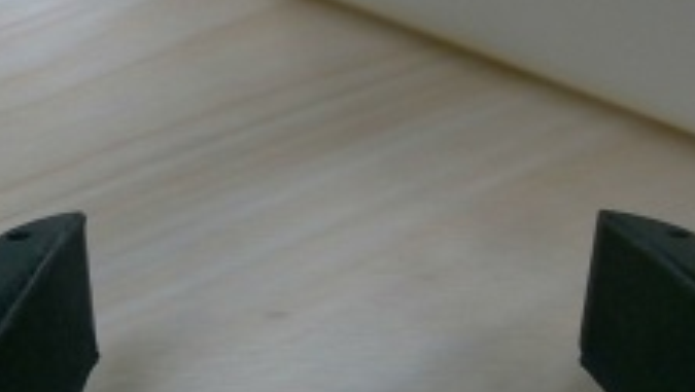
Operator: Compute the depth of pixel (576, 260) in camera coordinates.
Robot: ~13.5cm
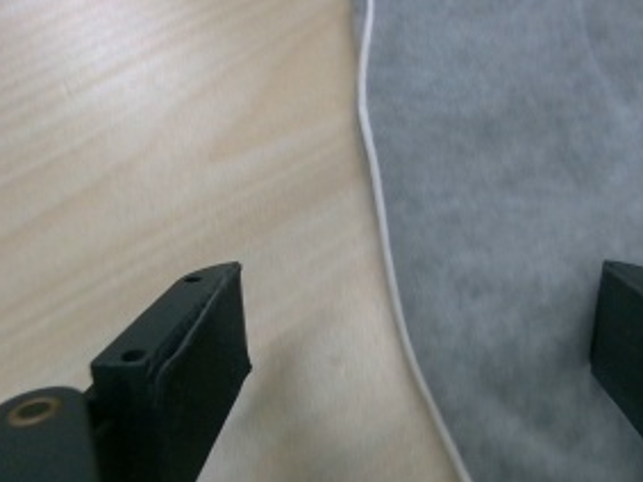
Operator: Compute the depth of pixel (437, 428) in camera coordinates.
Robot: ~10.5cm
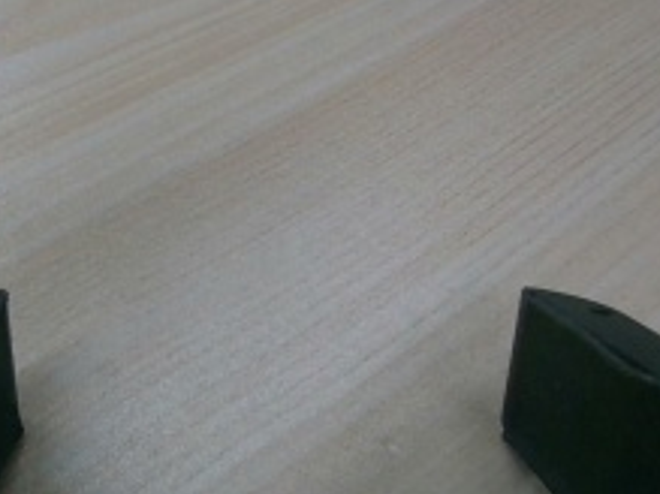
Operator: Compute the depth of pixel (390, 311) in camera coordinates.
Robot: ~11.8cm
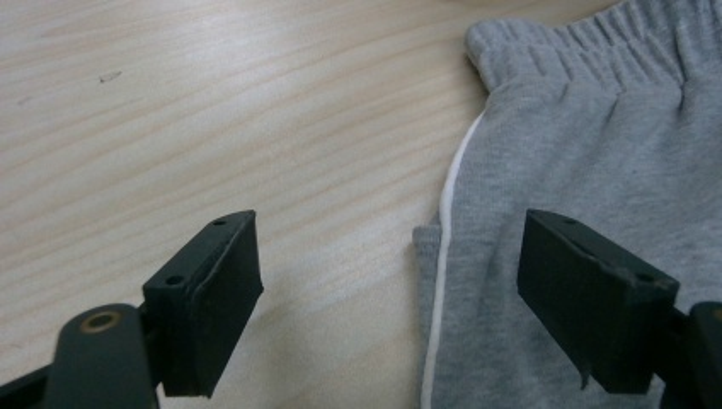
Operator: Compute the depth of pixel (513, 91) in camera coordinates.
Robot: ~13.6cm
